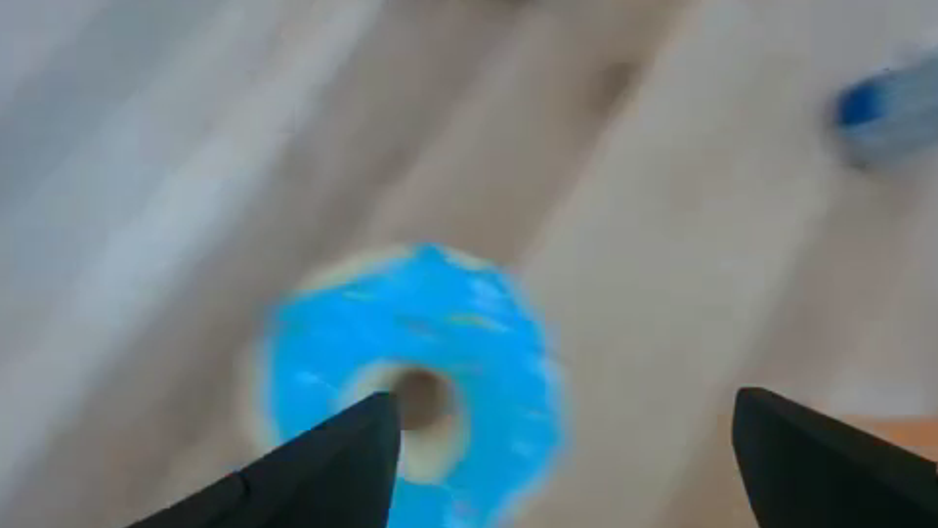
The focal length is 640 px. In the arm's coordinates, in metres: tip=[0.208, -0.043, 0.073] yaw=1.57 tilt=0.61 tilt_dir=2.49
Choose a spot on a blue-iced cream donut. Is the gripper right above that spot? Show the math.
Blue-iced cream donut: pixel (417, 309)
Going straight down, the gripper lands at: (457, 401)
Error right in the picture ~ -0.012 m
Error up in the picture ~ 0.025 m
Picture right, in the arm's axes = (cos(yaw), sin(yaw)) = (cos(1.57), sin(1.57)) = (0.001, 1.000)
Picture up, in the arm's axes = (-sin(yaw), cos(yaw)) = (-1.000, 0.001)
Move = error right * picture right + error up * picture up = -0.012 * (0.001, 1.000) + 0.025 * (-1.000, 0.001) = (-0.025, -0.012) m
Target = tip + move = (0.208, -0.043) + (-0.025, -0.012) = (0.183, -0.055) m
Distance to move = sqrt((-0.025)**2 + (-0.012)**2) = 0.028 m
Lined up (within 0.02 m)? 0.028 >= 0.02, so no
